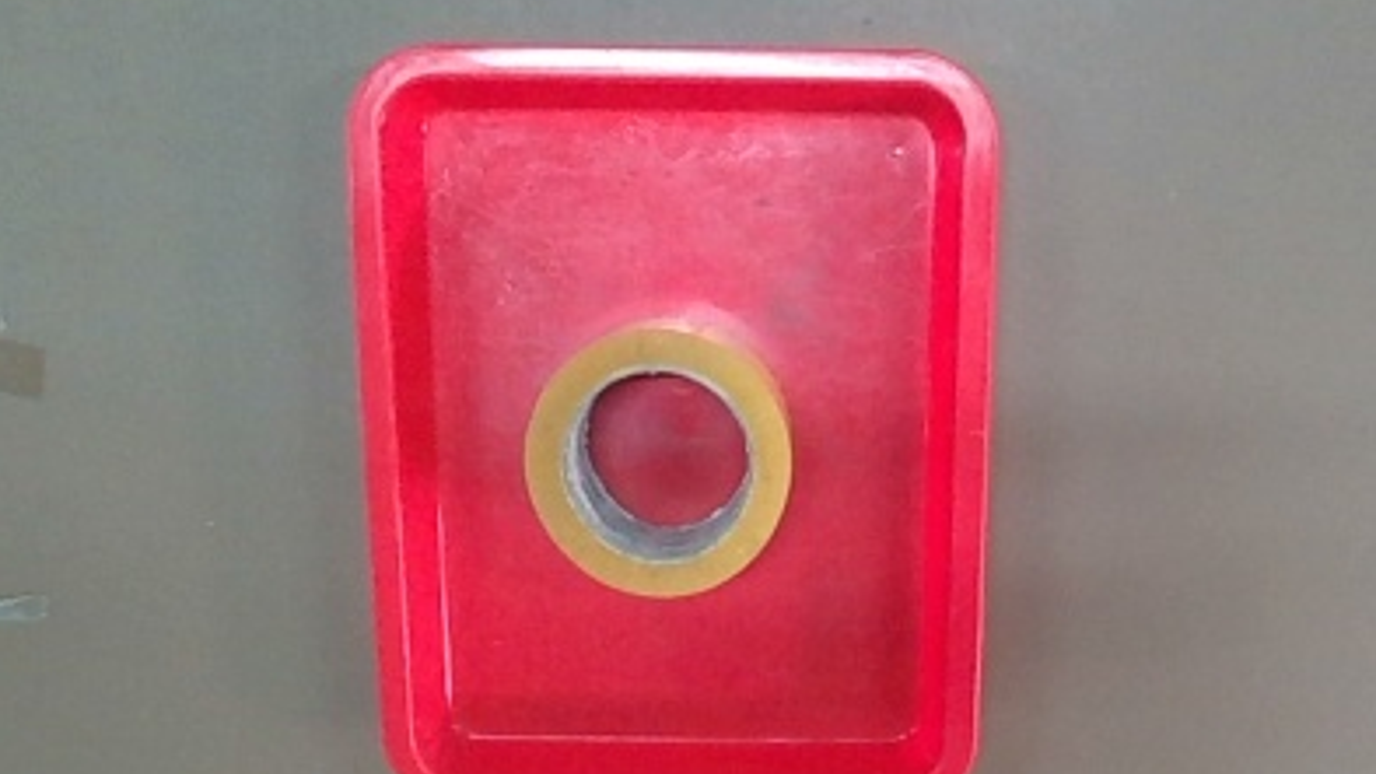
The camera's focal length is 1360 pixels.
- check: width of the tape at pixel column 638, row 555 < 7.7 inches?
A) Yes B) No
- A
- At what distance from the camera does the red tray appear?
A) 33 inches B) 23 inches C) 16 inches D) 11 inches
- B
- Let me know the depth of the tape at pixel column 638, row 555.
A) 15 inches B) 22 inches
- B
